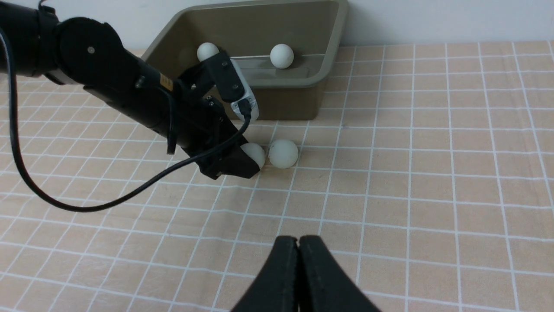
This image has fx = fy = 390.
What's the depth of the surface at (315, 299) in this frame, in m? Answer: 0.082 m or so.
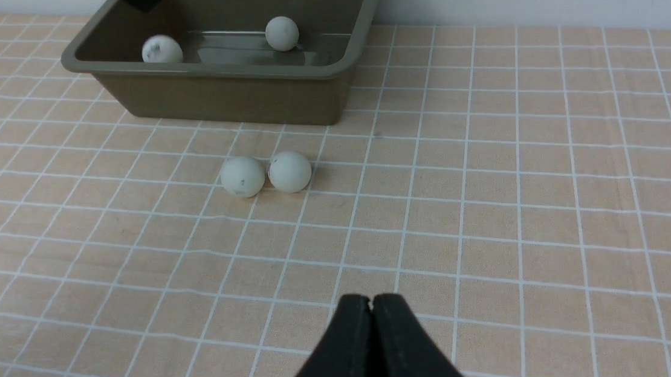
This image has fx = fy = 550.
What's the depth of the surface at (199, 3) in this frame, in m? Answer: 0.701 m or so.
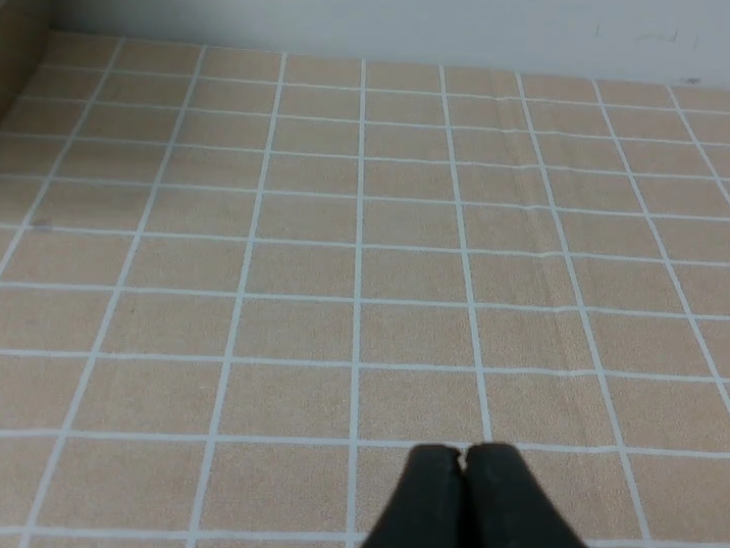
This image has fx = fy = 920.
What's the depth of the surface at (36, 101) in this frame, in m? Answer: 0.503 m or so.
